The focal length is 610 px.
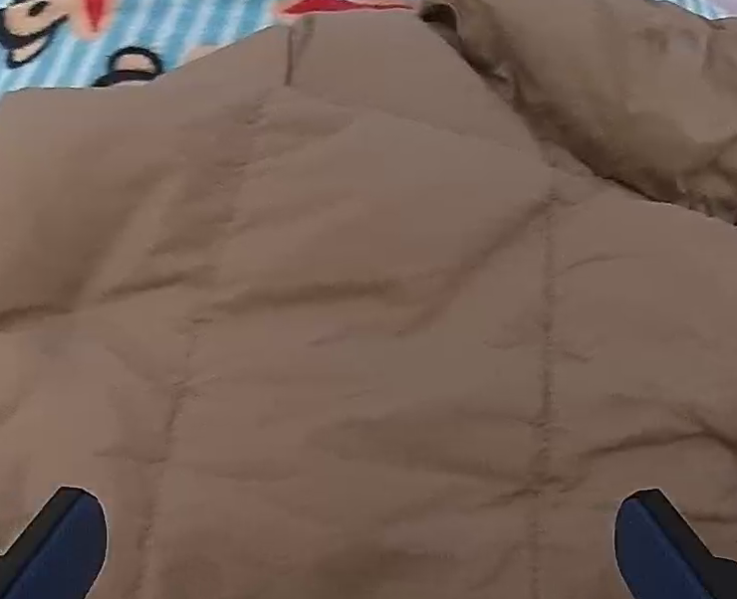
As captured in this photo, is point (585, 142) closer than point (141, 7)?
Yes

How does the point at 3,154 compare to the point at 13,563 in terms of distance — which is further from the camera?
the point at 3,154

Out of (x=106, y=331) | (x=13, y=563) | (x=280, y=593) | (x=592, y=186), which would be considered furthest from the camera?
(x=592, y=186)

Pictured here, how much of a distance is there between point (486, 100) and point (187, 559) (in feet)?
0.60

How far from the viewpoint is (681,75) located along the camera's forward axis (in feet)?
0.70

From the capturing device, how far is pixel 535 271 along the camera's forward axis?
0.613 feet

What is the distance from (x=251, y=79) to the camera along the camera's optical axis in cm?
20.8

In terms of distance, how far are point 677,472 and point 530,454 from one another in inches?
1.94

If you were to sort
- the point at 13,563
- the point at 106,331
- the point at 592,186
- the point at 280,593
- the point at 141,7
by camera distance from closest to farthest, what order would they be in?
the point at 13,563 < the point at 280,593 < the point at 106,331 < the point at 592,186 < the point at 141,7

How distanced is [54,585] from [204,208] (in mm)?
120

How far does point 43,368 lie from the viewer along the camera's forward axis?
0.501 feet

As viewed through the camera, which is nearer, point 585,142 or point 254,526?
point 254,526

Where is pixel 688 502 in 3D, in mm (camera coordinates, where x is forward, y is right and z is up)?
(159, 97, -61)

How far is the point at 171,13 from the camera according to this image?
0.869ft

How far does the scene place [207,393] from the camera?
15.8cm

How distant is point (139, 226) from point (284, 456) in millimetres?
79

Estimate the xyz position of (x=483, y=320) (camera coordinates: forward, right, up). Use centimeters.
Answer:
(17.8, 3.4, -0.6)

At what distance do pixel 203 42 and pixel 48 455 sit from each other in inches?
7.91

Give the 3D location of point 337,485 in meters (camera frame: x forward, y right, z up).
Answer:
(0.152, -0.008, -0.048)

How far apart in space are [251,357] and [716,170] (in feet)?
0.65

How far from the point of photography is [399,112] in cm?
20.5

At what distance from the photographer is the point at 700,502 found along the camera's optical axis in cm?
16.0

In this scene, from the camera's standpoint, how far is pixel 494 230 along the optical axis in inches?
7.54
